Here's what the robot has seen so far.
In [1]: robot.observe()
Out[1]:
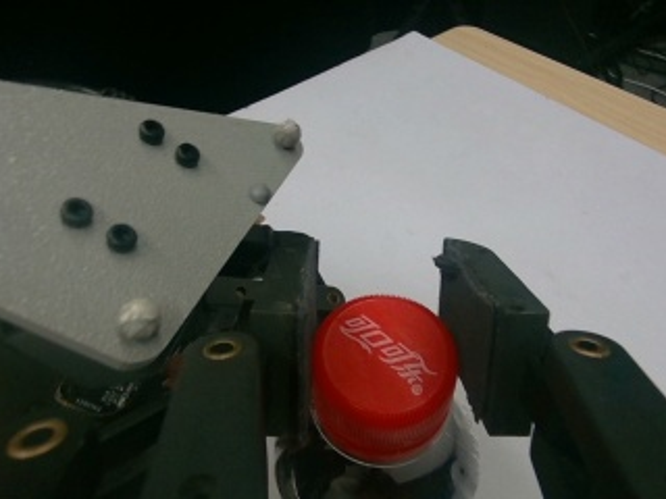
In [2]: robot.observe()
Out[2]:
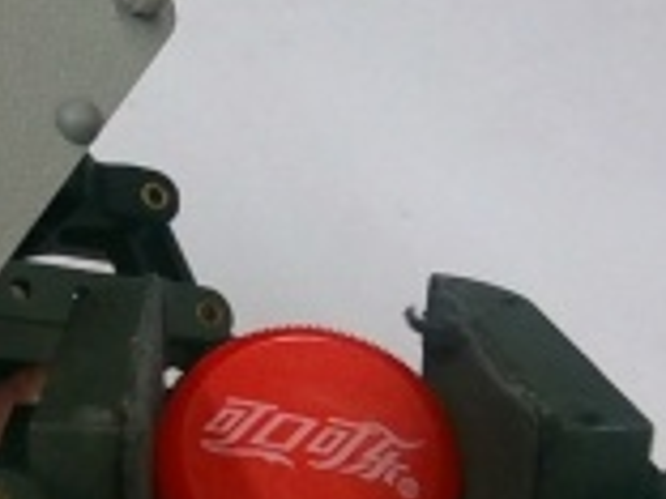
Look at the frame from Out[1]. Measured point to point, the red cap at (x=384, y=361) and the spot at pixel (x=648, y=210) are 14 inches apart.
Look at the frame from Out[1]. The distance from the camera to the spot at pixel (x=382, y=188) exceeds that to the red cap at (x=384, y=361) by 12 inches.
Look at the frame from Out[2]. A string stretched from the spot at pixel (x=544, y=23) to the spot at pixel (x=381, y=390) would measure 13 inches.
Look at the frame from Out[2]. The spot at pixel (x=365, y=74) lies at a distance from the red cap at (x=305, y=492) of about 12 inches.
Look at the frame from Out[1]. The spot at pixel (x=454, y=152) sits 16 inches from the camera.
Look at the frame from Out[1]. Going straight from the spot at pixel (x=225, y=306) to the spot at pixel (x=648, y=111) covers 20 inches.
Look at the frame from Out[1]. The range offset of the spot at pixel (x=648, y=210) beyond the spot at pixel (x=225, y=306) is 9 inches.
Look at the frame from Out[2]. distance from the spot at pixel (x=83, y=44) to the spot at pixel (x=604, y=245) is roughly 12 inches
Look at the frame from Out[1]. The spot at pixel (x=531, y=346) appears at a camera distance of 4 inches.
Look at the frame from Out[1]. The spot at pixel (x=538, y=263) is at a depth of 13 inches.
